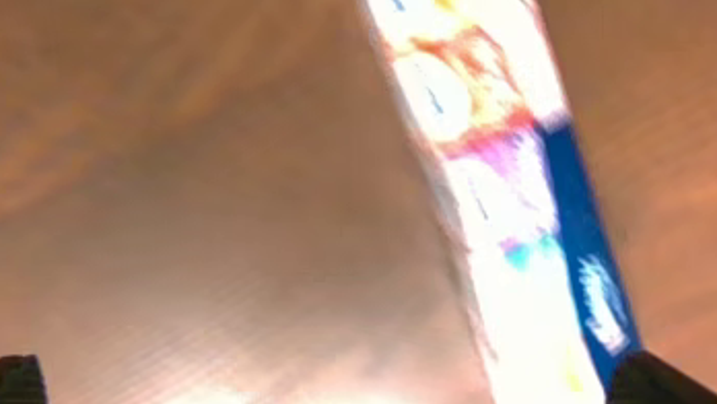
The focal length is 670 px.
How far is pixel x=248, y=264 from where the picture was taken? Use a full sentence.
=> Pixel x=248, y=264 is at a depth of 37.9 centimeters.
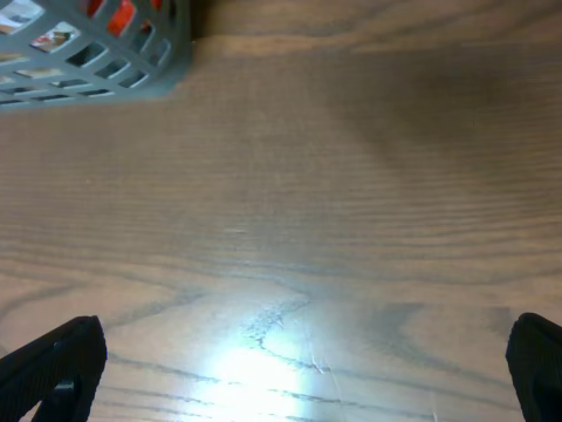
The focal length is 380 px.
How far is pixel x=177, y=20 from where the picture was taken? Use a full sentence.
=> Pixel x=177, y=20 is at a depth of 26.0 centimeters.
